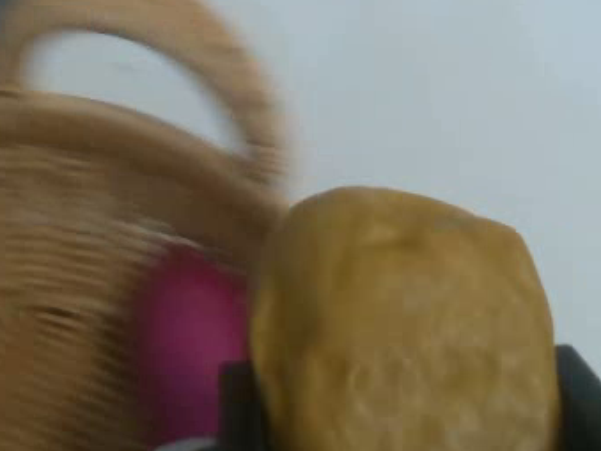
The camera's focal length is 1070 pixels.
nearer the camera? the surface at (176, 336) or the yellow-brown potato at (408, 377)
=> The yellow-brown potato at (408, 377).
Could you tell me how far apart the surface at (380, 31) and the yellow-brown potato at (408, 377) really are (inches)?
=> 12.7 inches.
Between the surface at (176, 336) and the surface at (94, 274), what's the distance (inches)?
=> 2.4 inches.
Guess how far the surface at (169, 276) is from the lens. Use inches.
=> 14.3 inches.
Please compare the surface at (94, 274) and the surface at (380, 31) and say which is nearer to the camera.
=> The surface at (94, 274).
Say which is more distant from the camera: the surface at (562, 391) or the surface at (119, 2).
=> The surface at (119, 2).
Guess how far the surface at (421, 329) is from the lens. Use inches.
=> 6.3 inches.
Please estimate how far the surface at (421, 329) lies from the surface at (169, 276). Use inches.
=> 8.3 inches.
